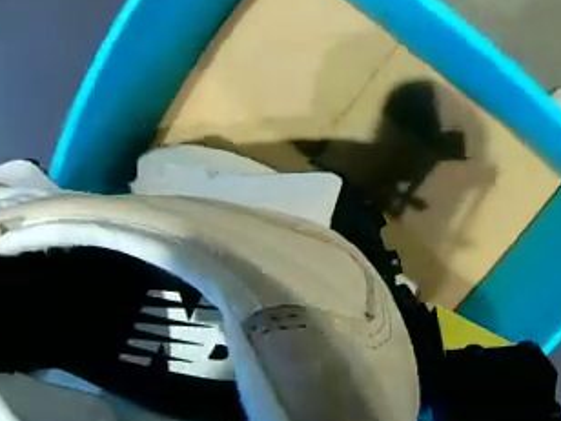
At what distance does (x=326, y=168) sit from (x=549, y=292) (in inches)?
8.74

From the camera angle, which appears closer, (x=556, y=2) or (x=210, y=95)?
(x=210, y=95)

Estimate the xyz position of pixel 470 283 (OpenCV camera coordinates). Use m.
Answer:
(0.188, 0.079, 0.351)

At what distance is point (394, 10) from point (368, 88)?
9.8cm

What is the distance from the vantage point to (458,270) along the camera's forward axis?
349 mm

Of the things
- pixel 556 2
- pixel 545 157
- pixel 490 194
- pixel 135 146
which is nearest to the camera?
pixel 545 157

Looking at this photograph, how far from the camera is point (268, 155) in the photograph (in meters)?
0.356

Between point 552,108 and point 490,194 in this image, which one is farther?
point 490,194

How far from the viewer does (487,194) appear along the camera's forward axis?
321 mm

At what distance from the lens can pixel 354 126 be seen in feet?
1.083

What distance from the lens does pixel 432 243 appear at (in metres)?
0.346

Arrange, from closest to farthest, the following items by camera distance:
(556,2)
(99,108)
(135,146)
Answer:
1. (99,108)
2. (135,146)
3. (556,2)

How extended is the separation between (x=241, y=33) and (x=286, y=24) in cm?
4.4

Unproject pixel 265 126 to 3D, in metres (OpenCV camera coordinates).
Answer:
(-0.016, -0.075, 0.348)

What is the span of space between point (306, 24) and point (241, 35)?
6.2 cm

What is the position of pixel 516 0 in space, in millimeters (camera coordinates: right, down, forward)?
(685, -648, 878)

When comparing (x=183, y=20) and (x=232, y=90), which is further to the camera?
(x=232, y=90)

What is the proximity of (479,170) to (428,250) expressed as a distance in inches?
3.64

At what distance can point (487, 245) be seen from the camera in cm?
33.5

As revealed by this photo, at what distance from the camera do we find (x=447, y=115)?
0.309 meters

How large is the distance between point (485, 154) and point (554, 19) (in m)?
1.011

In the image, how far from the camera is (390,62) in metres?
0.307

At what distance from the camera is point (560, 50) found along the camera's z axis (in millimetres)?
888
